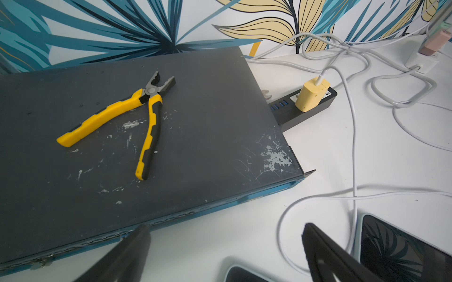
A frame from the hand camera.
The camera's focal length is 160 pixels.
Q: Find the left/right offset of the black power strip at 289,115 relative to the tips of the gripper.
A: 11.4 centimetres right
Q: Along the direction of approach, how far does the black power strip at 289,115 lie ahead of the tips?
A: 20.6 centimetres
